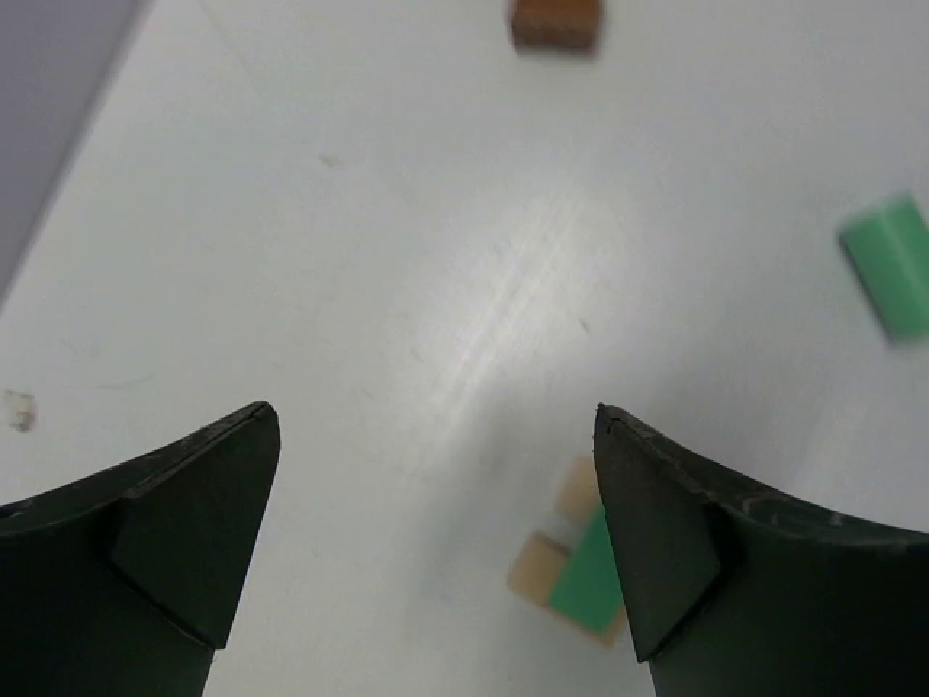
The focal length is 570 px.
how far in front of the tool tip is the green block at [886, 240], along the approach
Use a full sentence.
In the pointing direction, the distance still to close between the jaws and the green block at [886, 240] is 4.7 inches.
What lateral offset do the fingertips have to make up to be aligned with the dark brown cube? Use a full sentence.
The TCP must translate sideways to align with the dark brown cube, by 2.4 inches to the right.
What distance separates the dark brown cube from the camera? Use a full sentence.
The range from the camera to the dark brown cube is 11.3 inches.
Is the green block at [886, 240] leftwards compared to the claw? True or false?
False.
